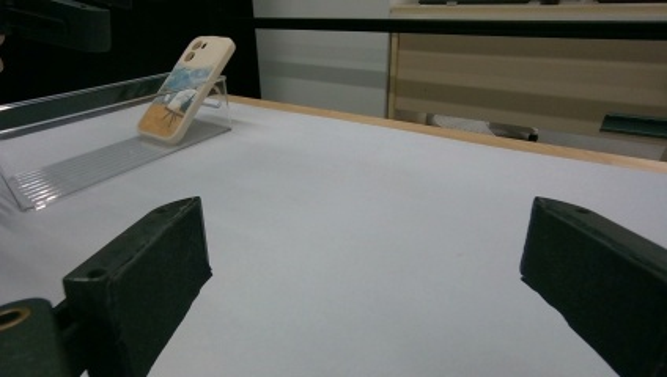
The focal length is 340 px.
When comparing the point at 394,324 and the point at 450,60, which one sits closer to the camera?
the point at 394,324

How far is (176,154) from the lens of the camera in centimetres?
41.3

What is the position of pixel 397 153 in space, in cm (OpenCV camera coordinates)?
(7.6, -4.1, 40.2)

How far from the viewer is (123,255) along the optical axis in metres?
0.062

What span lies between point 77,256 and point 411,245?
24.6 centimetres

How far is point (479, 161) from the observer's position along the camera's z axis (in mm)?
378

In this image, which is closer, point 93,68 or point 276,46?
point 93,68

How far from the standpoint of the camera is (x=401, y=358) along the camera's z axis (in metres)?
0.177

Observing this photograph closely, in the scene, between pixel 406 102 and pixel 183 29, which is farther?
pixel 406 102

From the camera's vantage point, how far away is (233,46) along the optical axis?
45.9 centimetres

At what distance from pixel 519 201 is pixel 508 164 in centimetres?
8.1

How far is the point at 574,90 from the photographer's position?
3.943 ft

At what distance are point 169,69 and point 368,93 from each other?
83.7 cm

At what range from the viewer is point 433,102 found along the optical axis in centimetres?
148.3

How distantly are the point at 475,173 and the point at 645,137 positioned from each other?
1241mm

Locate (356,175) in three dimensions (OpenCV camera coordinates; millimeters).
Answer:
(24, -13, 354)

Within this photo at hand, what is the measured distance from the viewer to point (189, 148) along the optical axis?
429 millimetres
